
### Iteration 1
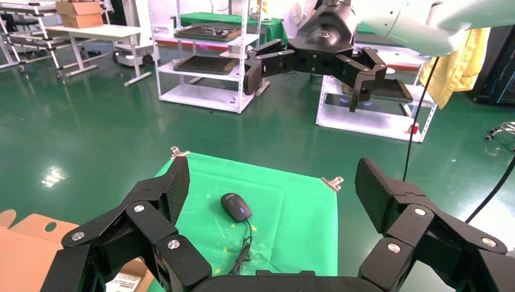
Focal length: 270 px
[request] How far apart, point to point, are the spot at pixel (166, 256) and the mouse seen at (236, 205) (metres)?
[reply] 0.636
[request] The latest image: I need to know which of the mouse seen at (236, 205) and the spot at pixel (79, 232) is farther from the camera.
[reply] mouse seen at (236, 205)

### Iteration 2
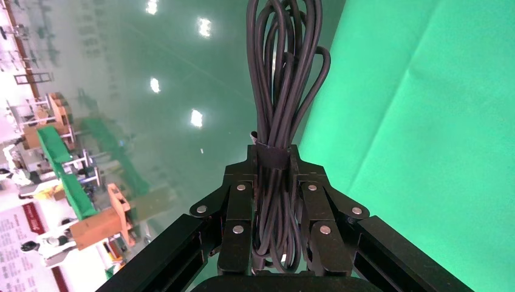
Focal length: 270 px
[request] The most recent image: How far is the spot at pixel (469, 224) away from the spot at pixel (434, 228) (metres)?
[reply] 0.041
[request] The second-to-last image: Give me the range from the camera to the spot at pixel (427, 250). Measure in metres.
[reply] 0.102

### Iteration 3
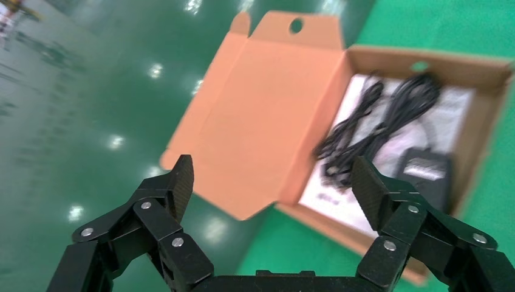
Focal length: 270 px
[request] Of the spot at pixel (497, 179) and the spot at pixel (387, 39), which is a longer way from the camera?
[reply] spot at pixel (387, 39)
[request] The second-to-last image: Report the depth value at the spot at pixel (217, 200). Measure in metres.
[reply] 0.116
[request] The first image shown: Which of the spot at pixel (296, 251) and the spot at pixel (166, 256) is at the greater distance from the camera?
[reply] spot at pixel (296, 251)
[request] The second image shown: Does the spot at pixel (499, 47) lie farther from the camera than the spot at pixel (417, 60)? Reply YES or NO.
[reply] NO.
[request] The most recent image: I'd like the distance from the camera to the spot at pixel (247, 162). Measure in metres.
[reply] 0.407
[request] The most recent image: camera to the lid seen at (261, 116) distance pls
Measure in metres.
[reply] 0.416
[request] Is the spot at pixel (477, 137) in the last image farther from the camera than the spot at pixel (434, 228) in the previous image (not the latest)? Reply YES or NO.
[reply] NO.
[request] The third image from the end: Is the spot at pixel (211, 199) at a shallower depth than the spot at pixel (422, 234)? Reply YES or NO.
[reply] NO.
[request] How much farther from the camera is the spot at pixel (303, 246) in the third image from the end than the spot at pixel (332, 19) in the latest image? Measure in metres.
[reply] 0.282
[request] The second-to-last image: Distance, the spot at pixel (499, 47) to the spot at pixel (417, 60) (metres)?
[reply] 0.075
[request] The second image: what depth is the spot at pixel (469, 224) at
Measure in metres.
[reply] 0.333
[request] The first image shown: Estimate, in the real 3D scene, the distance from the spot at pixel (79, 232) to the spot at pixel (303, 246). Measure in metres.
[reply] 0.630
